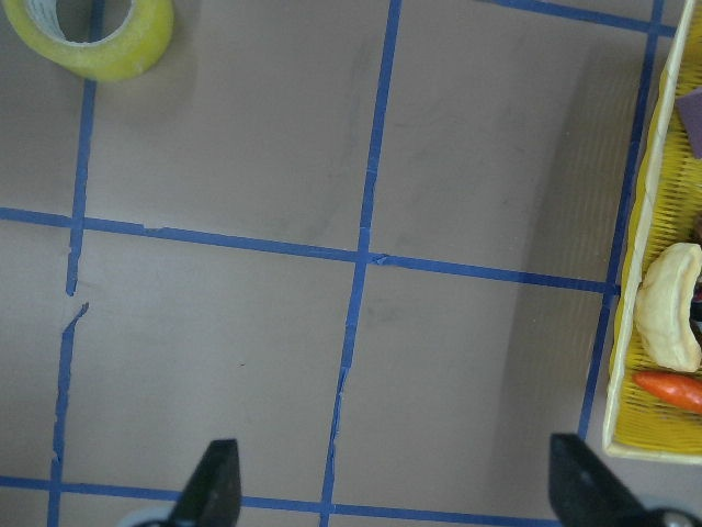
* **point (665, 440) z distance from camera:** 0.44 m
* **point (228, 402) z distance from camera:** 0.46 m
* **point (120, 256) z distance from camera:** 0.44 m
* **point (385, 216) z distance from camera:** 0.45 m
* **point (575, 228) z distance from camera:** 0.47 m
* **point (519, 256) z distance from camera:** 0.47 m
